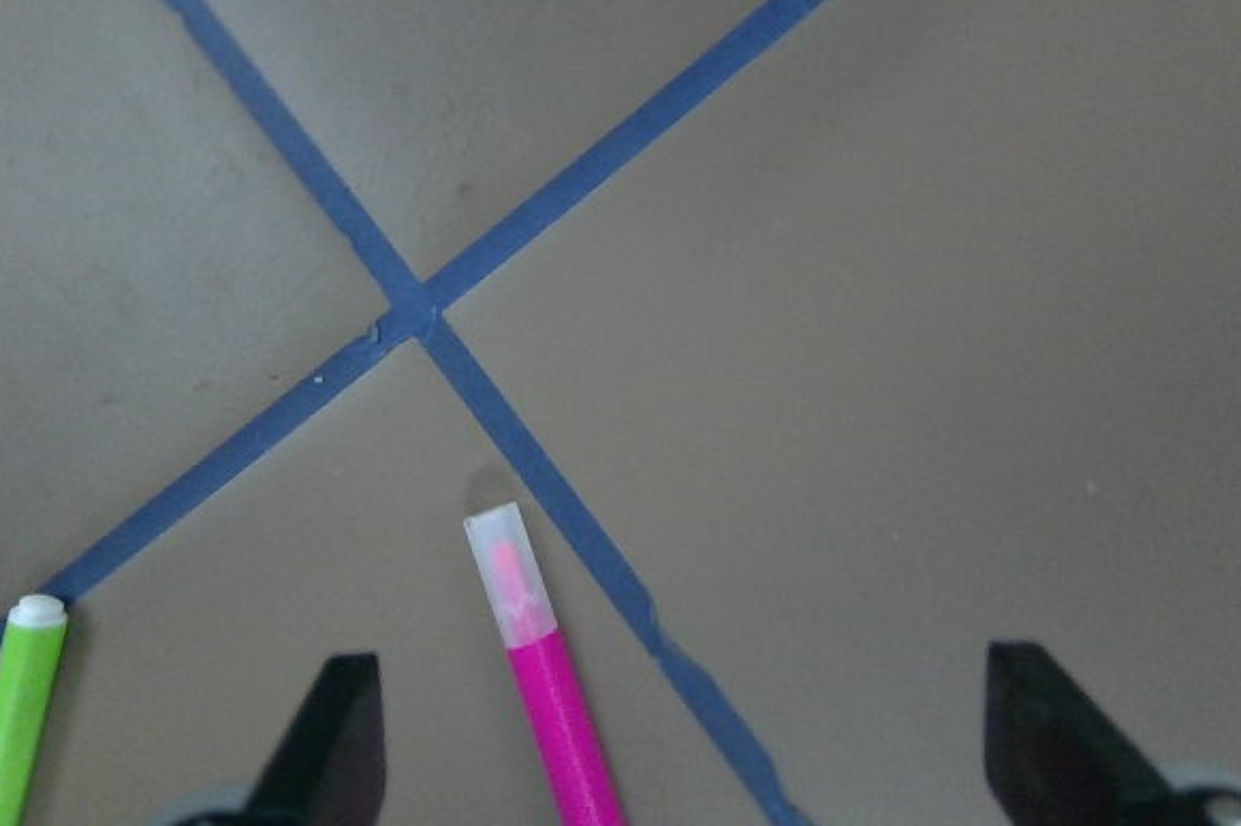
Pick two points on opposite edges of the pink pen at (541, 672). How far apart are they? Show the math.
Actual span: about 1.6 cm
Edges: (516, 681), (573, 662)
Span in the image = sqrt((573 - 516)^2 + (681 - 662)^2) = 60 px
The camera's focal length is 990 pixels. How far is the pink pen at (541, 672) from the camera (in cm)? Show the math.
Depth = focal length * actual span / span in the image = 990 * 1.6 / 60 = 26.4 cm
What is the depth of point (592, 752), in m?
0.261
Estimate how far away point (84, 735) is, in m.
0.290
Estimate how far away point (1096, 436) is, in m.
0.257
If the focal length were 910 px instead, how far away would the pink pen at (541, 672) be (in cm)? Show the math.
Depth = focal length * actual span / span in the image = 910 * 1.6 / 60 = 24.3 cm
